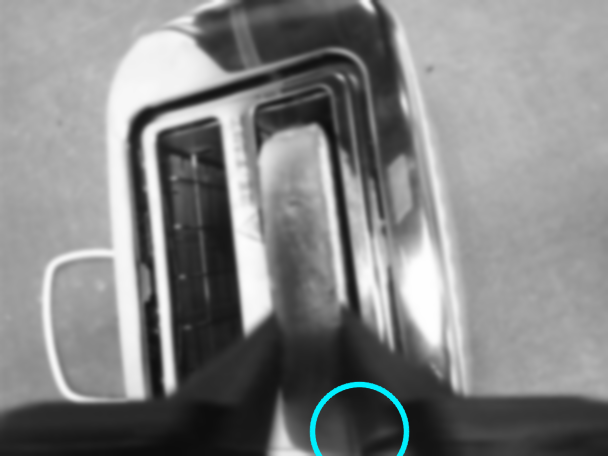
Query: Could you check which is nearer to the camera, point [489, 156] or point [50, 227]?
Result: Point [489, 156], I think.
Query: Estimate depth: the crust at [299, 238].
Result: 11cm.
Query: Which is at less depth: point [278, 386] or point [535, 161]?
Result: Point [278, 386] is closer.
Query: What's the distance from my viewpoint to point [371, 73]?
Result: It's roughly 17cm from the lens.
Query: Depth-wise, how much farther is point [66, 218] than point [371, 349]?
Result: By about 38cm.
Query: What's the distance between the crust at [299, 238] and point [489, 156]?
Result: It comes to 26cm.
